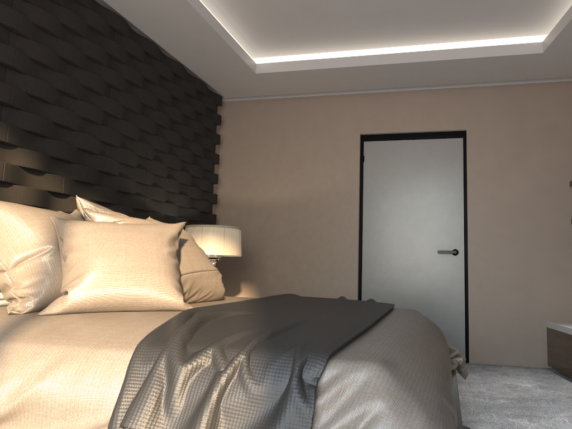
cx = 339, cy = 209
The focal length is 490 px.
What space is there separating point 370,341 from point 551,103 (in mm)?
3669

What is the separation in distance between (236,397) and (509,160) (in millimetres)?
3773

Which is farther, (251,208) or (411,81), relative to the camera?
(251,208)

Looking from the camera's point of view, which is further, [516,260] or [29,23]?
[516,260]

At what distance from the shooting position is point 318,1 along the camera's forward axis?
3.50 metres

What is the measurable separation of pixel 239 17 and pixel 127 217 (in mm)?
2132

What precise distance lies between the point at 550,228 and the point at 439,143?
1241mm

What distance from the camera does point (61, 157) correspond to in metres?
2.85

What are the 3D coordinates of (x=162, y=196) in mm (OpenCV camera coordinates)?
(-1401, -105, 3874)

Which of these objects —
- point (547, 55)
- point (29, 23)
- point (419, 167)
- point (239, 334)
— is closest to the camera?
point (239, 334)

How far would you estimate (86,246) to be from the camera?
1847 millimetres

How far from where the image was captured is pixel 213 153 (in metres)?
4.79

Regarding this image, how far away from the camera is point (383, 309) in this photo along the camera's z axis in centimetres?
224

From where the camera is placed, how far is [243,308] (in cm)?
190

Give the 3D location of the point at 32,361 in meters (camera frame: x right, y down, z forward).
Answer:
(-0.87, 0.43, 1.39)

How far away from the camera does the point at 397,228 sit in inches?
182

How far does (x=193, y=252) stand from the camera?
7.69 feet

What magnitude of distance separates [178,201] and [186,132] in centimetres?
61

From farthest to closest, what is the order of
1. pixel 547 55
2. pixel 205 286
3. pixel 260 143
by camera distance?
pixel 260 143, pixel 547 55, pixel 205 286

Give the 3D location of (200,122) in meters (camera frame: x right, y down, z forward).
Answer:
(-1.30, -0.81, 4.58)

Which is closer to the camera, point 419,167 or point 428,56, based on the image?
point 428,56

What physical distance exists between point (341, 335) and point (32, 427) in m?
0.88

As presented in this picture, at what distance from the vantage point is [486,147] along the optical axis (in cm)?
447
